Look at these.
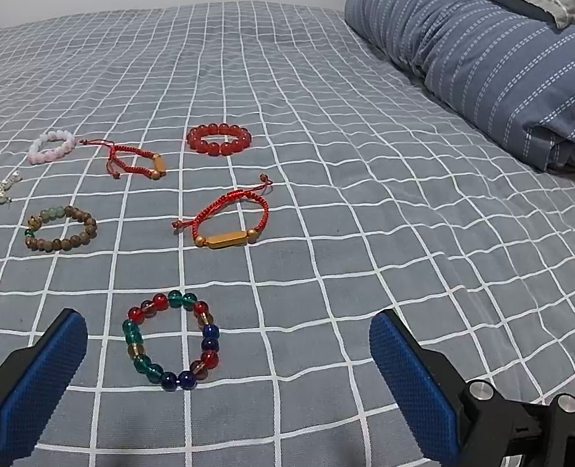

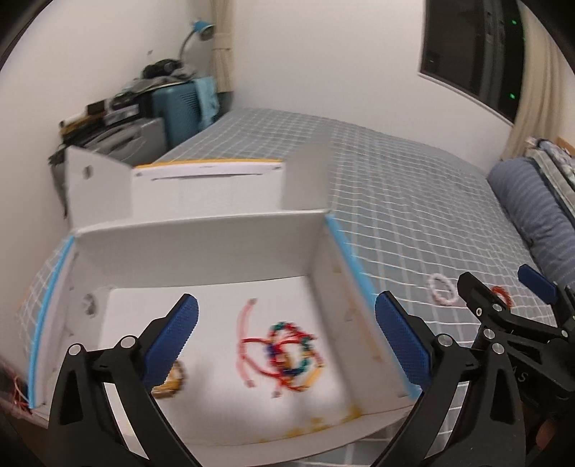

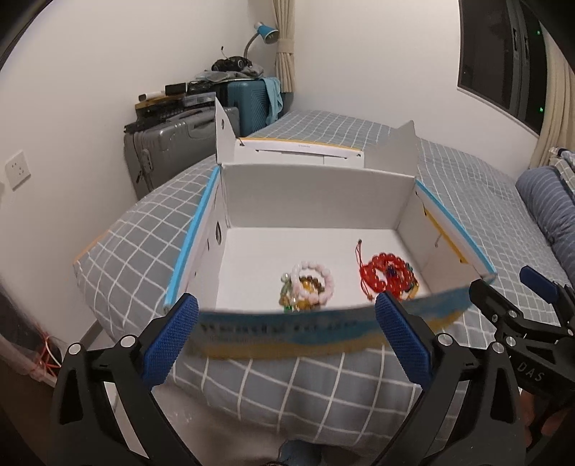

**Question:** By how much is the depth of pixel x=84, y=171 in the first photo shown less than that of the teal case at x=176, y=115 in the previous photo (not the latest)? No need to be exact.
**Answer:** 16in.

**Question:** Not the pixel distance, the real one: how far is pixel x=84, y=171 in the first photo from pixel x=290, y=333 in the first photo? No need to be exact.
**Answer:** 10in.

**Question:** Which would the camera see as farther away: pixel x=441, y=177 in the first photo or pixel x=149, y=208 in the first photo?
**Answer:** Pixel x=441, y=177 in the first photo.

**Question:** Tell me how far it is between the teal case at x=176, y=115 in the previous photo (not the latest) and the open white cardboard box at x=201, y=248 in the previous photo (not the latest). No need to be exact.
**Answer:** 30in.

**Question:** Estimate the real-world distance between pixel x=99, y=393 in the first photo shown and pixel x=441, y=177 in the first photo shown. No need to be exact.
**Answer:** 15in.

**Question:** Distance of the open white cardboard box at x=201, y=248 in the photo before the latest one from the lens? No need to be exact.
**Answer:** 10in.

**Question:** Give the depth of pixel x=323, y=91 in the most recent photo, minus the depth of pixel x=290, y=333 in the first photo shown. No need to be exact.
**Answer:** 34in.

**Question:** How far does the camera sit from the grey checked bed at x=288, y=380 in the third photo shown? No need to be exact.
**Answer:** 8in.

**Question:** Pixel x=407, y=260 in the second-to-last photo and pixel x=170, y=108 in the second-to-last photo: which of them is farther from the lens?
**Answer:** Pixel x=170, y=108 in the second-to-last photo.

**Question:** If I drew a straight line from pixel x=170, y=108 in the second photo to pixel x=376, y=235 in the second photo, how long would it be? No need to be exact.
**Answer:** 34in.

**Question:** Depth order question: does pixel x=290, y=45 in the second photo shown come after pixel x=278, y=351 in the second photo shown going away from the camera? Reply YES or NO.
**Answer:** YES.

